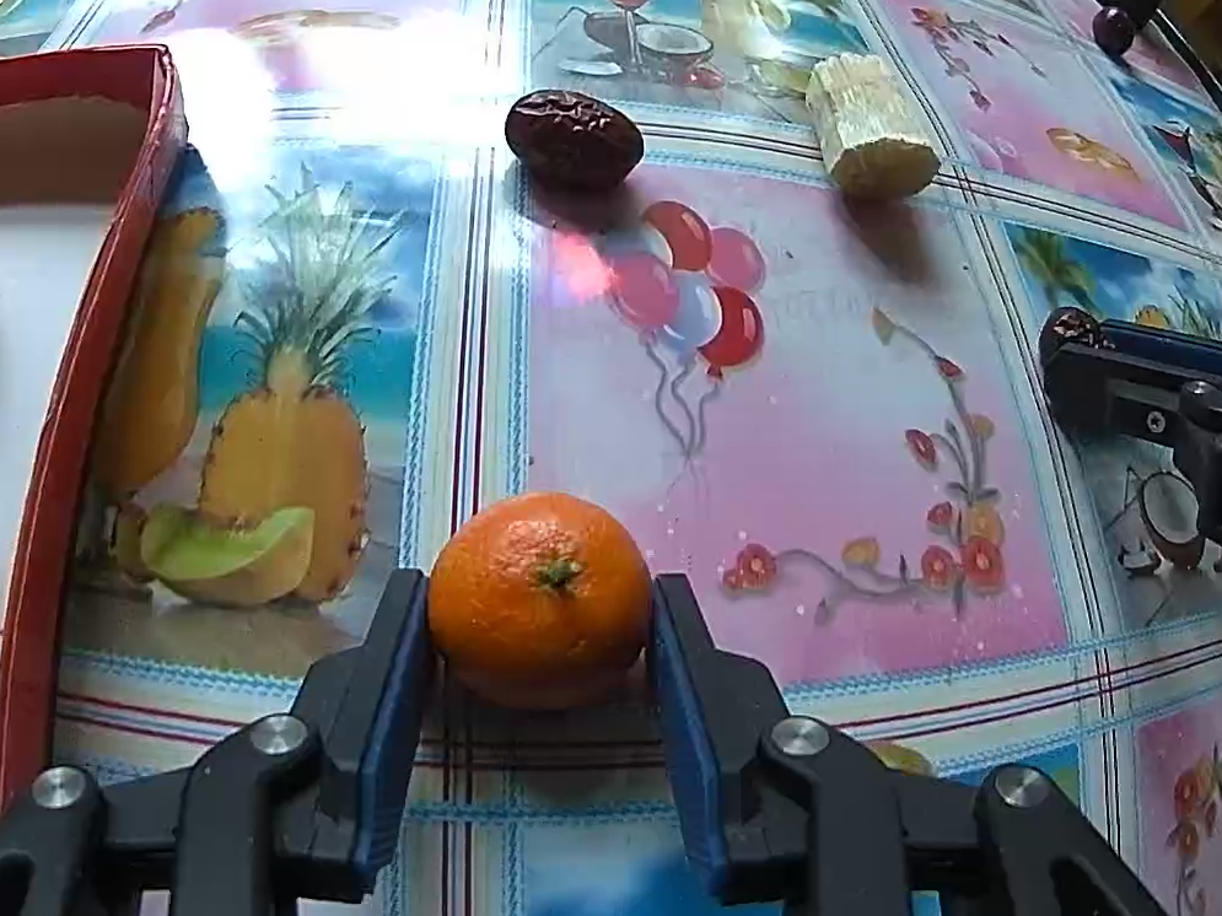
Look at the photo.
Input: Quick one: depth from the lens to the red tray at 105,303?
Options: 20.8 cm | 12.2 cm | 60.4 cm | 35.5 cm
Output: 12.2 cm
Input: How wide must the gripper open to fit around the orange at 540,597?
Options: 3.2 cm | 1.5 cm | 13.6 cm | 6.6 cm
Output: 3.2 cm
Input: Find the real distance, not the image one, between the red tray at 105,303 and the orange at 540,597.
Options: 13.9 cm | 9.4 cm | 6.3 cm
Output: 9.4 cm
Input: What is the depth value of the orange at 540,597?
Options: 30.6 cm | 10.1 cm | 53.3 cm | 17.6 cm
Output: 10.1 cm
